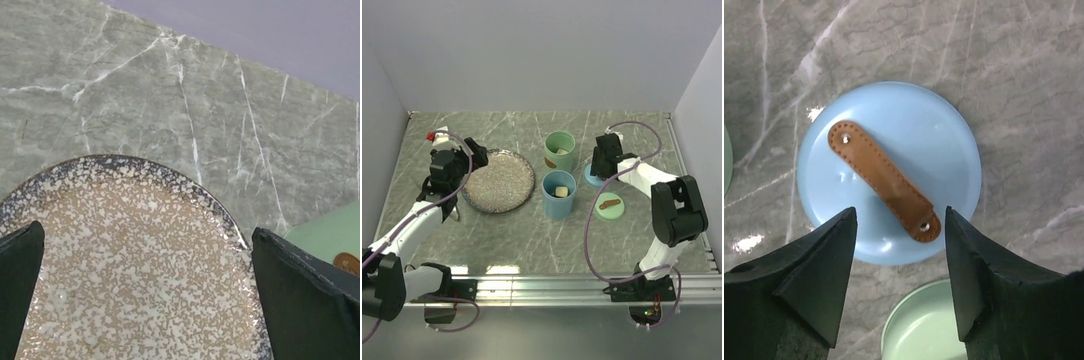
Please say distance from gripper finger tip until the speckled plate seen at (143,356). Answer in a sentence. Distance from the claw tips to the speckled plate seen at (143,356) is estimated at 195 millimeters.
